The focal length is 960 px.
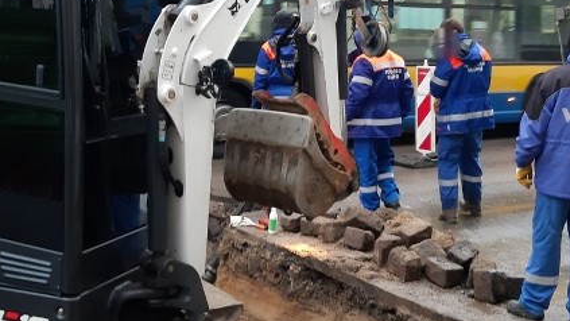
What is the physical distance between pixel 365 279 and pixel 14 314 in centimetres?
310

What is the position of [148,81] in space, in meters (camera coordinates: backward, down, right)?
(-3.46, -0.29, -0.50)

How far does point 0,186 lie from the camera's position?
137 inches

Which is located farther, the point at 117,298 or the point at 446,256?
the point at 446,256

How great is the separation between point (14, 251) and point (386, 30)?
2576 millimetres

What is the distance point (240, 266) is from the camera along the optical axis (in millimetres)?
7237

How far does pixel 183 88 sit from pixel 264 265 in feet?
12.0

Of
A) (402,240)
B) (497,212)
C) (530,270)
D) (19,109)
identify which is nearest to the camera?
(19,109)

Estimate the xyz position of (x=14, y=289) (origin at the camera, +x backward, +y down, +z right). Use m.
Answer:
(-3.47, 0.46, -0.98)

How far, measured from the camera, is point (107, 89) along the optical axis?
3.53 m

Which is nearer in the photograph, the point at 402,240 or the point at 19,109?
the point at 19,109

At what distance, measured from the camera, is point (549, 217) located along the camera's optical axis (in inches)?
212

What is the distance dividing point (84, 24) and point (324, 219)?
153 inches

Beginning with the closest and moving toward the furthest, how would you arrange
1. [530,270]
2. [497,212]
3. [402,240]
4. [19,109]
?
[19,109] → [530,270] → [402,240] → [497,212]

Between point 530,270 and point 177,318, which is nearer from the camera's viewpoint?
point 177,318

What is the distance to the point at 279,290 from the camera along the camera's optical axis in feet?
22.6

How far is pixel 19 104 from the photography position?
3.40m

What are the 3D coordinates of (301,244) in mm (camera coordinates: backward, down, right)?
(-6934, 602, 114)

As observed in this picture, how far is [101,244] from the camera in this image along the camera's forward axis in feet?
11.7

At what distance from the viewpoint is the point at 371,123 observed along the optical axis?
8.32m

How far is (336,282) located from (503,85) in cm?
940

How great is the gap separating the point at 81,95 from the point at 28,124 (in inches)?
9.6

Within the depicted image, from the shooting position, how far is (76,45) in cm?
329
